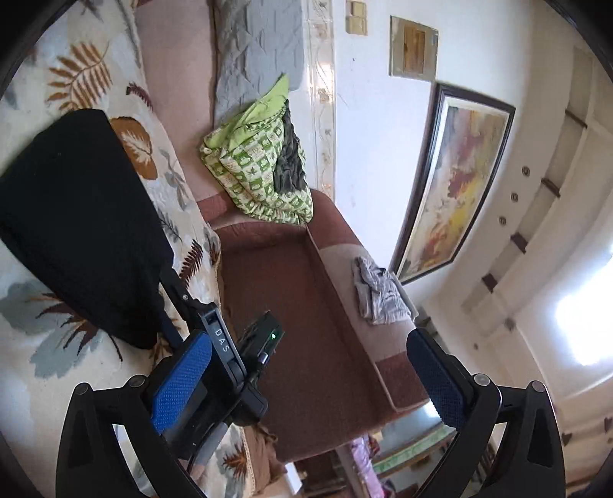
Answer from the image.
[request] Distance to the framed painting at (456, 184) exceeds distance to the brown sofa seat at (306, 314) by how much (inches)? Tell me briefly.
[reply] About 32.9 in.
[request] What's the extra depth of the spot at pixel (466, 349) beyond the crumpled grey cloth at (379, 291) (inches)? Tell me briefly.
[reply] Roughly 85.2 in farther from the camera.
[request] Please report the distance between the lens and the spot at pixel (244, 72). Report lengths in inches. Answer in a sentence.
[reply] It's roughly 17.0 in from the lens.
